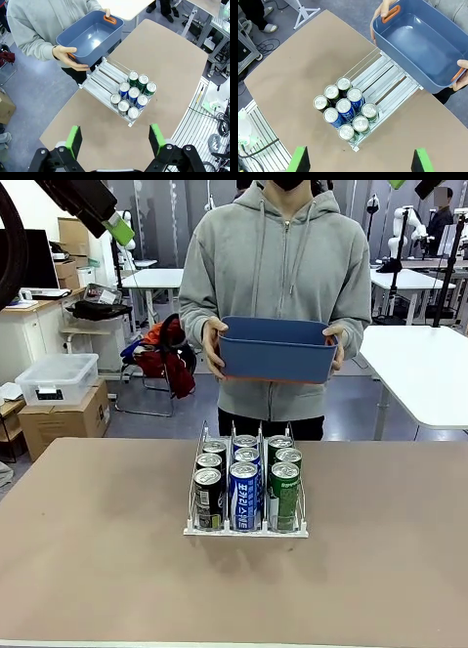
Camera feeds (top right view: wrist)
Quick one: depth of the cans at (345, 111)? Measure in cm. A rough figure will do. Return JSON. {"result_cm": 63}
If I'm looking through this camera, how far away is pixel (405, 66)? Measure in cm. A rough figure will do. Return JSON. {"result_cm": 56}
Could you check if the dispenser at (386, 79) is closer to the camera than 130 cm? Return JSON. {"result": true}
